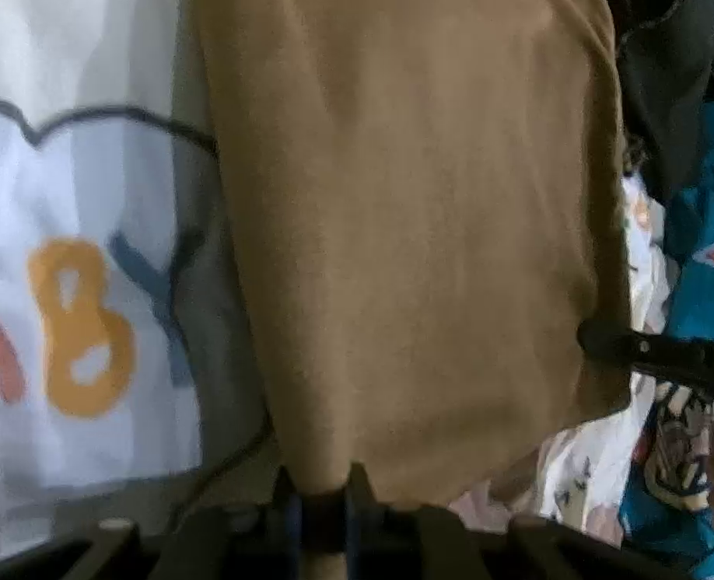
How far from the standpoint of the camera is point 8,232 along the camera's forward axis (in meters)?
0.115

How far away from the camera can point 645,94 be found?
1.412 feet

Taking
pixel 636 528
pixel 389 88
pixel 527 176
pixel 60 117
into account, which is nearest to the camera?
pixel 60 117

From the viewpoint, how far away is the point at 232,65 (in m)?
0.129

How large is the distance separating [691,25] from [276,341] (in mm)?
461

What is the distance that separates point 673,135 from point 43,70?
518mm

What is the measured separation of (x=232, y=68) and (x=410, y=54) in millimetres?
80

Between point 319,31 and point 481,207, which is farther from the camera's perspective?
point 481,207

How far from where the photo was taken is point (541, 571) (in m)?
0.073

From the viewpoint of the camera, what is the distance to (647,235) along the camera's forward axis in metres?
0.530

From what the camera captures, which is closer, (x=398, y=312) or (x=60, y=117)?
(x=60, y=117)

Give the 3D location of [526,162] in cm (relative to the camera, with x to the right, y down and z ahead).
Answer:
(7.7, -5.9, 25.0)

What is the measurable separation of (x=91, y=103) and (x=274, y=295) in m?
0.068

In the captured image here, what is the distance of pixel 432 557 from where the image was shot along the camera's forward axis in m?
0.080

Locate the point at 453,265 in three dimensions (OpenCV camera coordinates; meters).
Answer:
(0.035, -0.009, 0.206)

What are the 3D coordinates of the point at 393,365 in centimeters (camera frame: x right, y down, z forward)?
(1.1, 2.3, 17.8)

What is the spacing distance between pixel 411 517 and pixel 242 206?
0.080 m

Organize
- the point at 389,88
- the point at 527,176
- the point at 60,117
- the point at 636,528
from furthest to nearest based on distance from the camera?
the point at 636,528 > the point at 527,176 > the point at 389,88 > the point at 60,117

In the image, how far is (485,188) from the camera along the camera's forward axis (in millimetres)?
223

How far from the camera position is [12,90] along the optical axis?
11.3 cm

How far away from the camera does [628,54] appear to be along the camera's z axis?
0.417m

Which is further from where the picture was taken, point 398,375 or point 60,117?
point 398,375

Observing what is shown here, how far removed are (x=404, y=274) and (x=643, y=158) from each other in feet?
1.273
